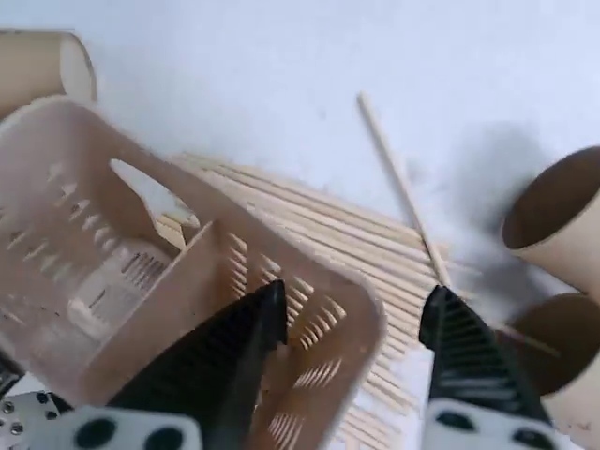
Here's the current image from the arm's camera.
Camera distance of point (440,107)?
around 0.277 meters
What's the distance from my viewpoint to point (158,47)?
around 0.302 meters
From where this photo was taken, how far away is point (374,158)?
around 0.281 meters
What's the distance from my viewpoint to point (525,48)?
around 0.273 meters
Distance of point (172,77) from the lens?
around 0.299 meters
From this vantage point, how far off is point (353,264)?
around 0.279 meters
